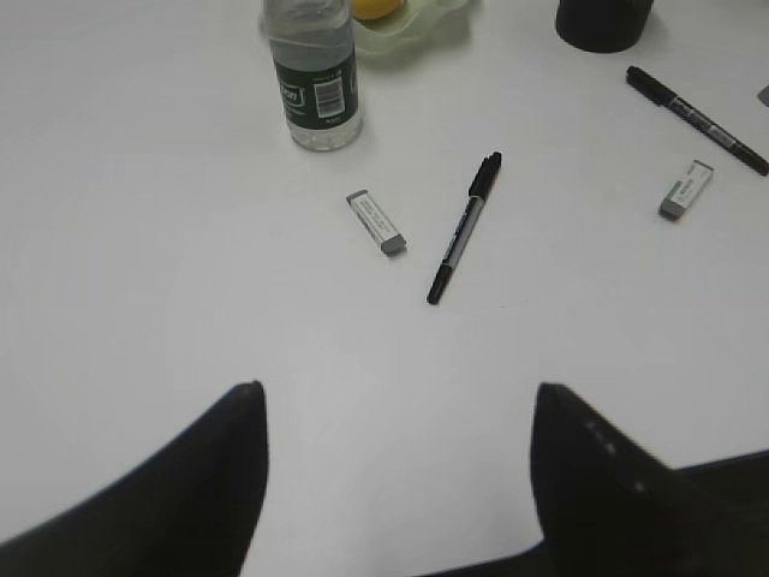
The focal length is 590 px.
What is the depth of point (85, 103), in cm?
50.9
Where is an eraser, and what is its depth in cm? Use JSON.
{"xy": [380, 227], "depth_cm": 41.1}
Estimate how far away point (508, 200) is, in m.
0.434
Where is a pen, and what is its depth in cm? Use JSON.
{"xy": [489, 167], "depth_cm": 44.1}
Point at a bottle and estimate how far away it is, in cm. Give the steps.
Pixel: (308, 30)
Edges: (278, 77), (354, 69)
Span in the image = sqrt((354 - 278)**2 + (77 - 69)**2) = 76 px
Physical span ~ 5.4 cm
Distance from the camera = focal length * physical span / span in the image = 590 * 5.4 / 76 = 41.9 cm
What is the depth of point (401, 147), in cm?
46.7
